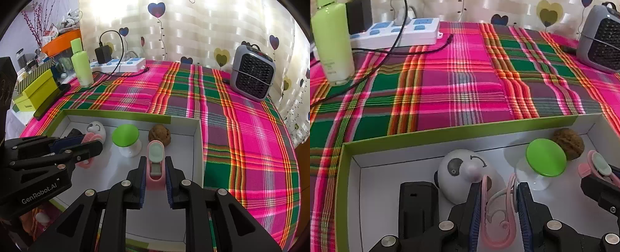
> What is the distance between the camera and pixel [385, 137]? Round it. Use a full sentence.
In camera coordinates, pixel [385, 137] has a depth of 13 cm.
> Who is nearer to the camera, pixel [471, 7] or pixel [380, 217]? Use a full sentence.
Out of pixel [471, 7] and pixel [380, 217], closest to the camera is pixel [380, 217].
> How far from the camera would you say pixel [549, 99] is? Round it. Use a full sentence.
The distance from the camera to pixel [549, 99] comes out to 22 cm.
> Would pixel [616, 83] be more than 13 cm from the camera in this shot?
yes
